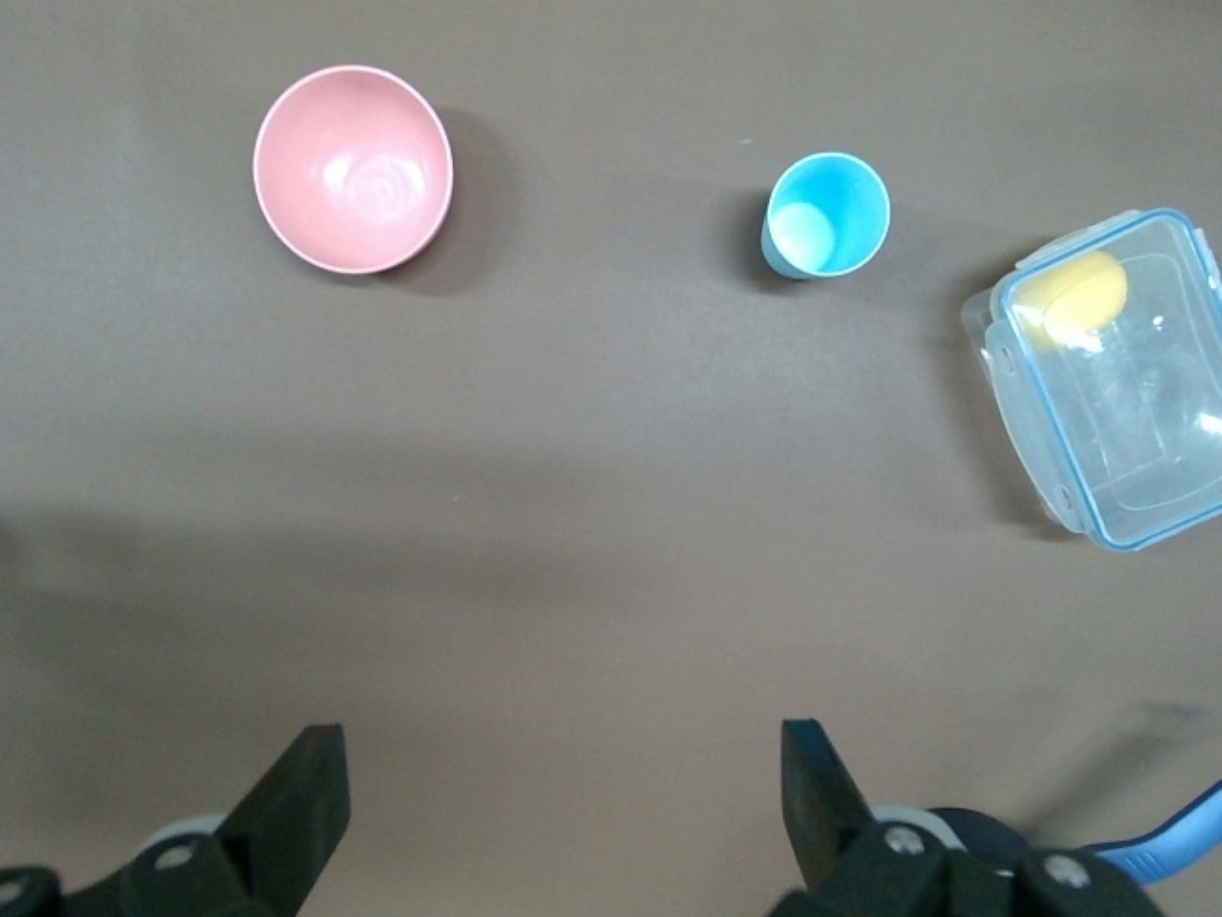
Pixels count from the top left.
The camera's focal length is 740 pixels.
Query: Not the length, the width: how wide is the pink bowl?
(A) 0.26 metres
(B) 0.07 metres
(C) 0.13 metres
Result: C
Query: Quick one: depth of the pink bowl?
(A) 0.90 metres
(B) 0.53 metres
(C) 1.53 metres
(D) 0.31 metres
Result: B
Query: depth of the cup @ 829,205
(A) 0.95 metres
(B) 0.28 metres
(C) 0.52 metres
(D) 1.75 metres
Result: C
